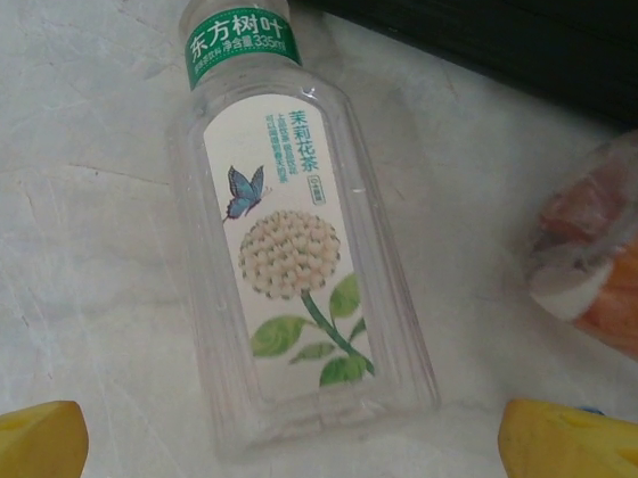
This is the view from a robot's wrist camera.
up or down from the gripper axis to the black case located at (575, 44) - up
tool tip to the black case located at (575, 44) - 14.2 cm
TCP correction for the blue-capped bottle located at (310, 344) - right: 0.4 cm / up: 1.0 cm
